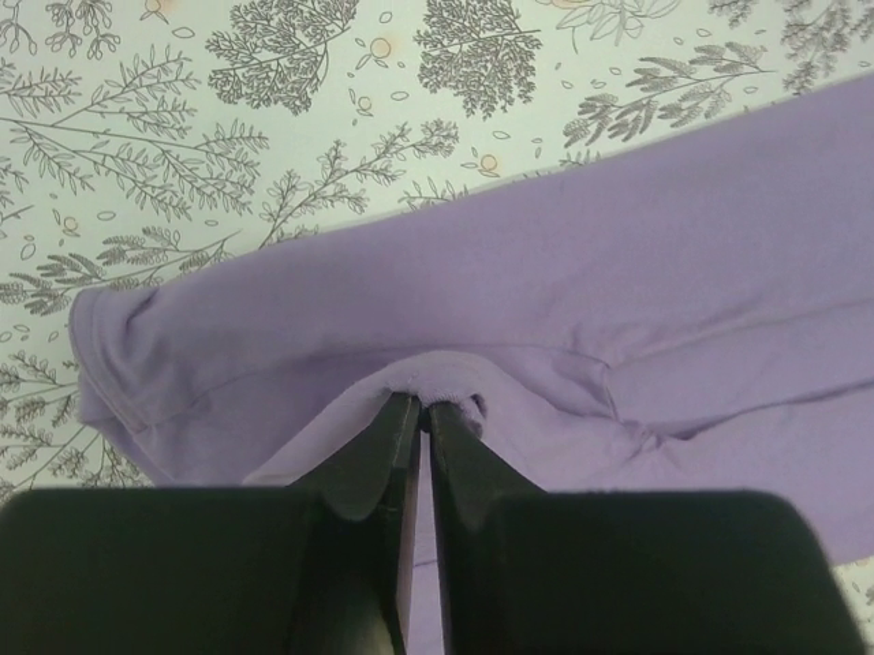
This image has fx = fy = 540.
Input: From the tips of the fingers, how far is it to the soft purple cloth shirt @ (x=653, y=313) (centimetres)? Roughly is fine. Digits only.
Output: 17
